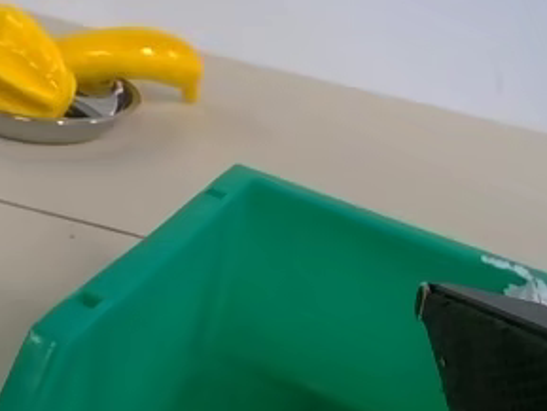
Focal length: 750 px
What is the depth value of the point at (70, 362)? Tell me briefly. About 174 mm.
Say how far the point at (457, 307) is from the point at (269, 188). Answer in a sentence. They're about 196 mm apart.
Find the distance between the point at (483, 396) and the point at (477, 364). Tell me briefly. Around 4 mm, point to point.
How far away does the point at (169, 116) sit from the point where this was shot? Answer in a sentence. I'd estimate 564 mm.
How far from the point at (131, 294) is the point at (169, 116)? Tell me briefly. Around 376 mm, point to point.
